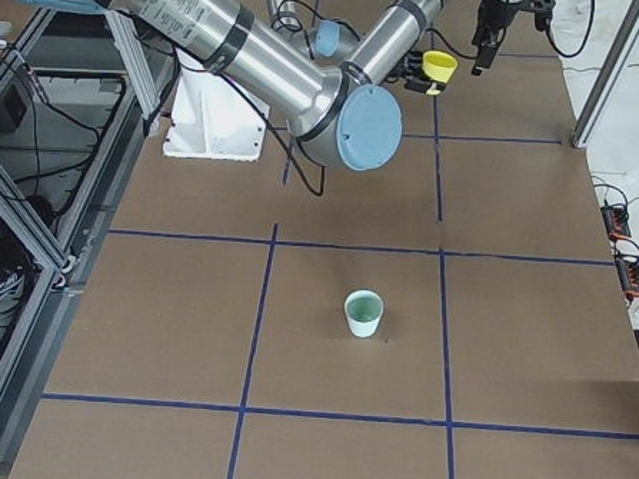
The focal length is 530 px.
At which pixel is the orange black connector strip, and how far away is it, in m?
(631, 270), 1.287 m
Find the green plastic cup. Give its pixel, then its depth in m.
(363, 308), 1.118 m
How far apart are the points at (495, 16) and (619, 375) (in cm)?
75.0
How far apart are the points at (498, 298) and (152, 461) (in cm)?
77.6
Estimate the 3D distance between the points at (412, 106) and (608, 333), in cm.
82.8
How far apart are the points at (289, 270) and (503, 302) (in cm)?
48.4
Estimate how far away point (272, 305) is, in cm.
115.7
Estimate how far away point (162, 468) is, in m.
0.959
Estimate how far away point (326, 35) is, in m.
1.214
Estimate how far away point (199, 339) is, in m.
1.107
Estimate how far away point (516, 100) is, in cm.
156.3
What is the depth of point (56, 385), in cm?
105.1
